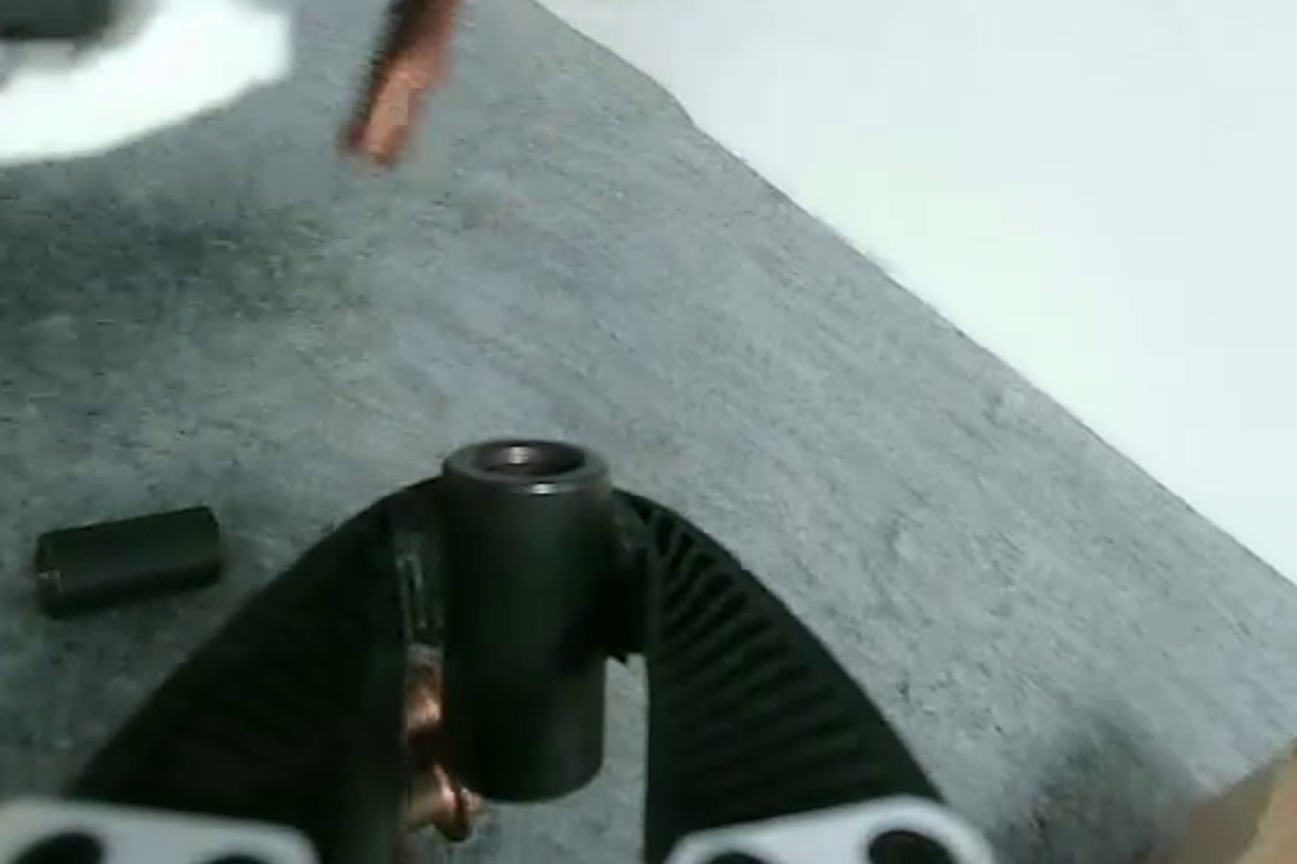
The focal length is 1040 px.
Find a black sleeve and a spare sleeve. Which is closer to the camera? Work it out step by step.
Black sleeve: pixel (522, 614), depth ≈ 10.9 cm
Spare sleeve: pixel (128, 557), depth ≈ 21.1 cm
Comparison: 10.9 < 21.1
Answer: black sleeve
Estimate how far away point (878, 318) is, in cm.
44.1
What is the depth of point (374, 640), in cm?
9.6
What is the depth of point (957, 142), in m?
0.450
